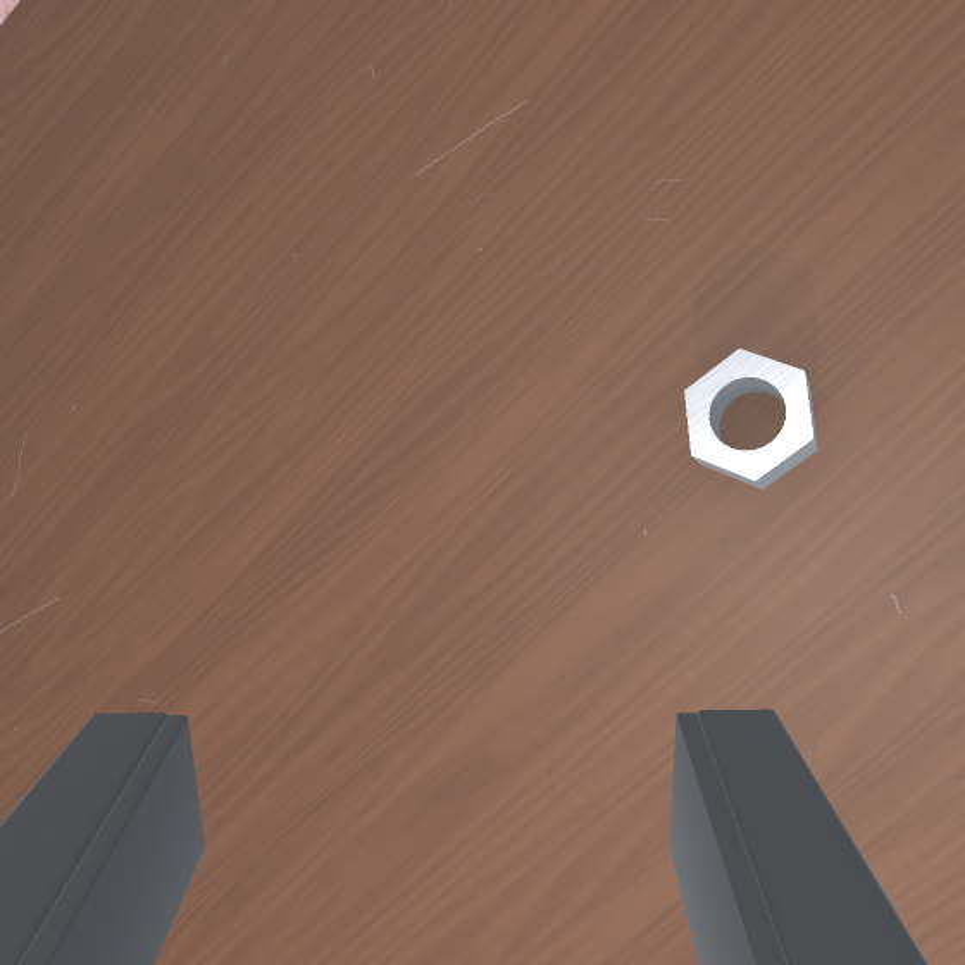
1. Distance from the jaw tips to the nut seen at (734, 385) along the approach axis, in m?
About 0.230m.
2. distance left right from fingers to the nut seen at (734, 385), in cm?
8.5cm right.
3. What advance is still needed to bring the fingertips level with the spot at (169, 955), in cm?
About 22.2cm.
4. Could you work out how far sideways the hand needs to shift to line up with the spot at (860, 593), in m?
0.123m right.
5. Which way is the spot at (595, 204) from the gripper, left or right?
Right.
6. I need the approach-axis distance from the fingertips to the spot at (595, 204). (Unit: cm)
About 29.6cm.
